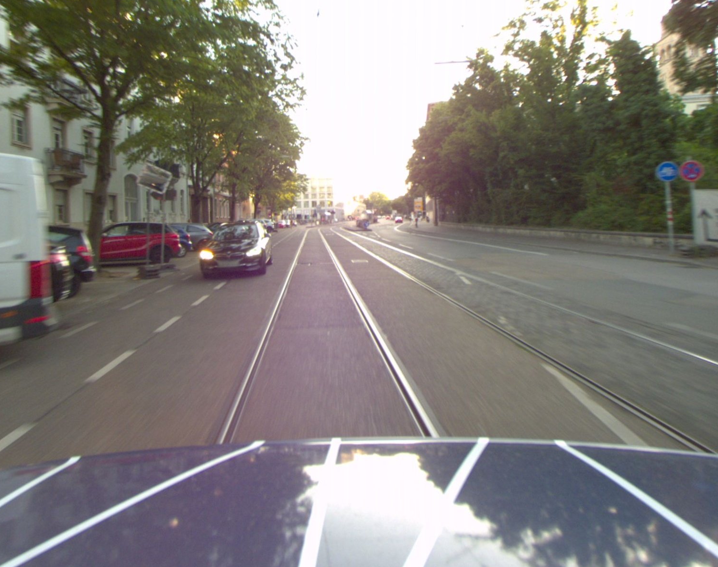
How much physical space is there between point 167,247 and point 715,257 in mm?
17824

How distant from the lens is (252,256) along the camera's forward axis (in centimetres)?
1198

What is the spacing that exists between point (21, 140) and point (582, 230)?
1001 inches

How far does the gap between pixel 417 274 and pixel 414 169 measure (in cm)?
3009

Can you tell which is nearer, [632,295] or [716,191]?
[632,295]

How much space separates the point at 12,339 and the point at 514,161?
22.1m

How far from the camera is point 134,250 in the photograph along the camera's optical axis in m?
14.9

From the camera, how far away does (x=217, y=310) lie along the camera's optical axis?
843cm

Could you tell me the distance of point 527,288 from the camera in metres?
9.64

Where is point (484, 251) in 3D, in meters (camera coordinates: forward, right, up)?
(19.14, 5.39, 1.46)

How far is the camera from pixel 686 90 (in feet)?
42.8

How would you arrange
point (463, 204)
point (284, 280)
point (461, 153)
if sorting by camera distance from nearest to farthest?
1. point (284, 280)
2. point (461, 153)
3. point (463, 204)

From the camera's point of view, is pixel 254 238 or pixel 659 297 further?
pixel 254 238

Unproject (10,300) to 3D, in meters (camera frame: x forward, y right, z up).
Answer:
(4.76, -3.91, -0.18)

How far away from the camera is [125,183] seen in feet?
81.6

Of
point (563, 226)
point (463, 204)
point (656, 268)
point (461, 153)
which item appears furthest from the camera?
point (463, 204)

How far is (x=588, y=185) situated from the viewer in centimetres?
2118

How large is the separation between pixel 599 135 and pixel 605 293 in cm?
1283

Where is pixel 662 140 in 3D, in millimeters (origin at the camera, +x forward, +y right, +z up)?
(16892, 11721, 5606)

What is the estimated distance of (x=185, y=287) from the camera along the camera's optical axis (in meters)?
11.6

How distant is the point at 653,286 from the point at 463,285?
4.02m

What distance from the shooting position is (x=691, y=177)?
13076 mm
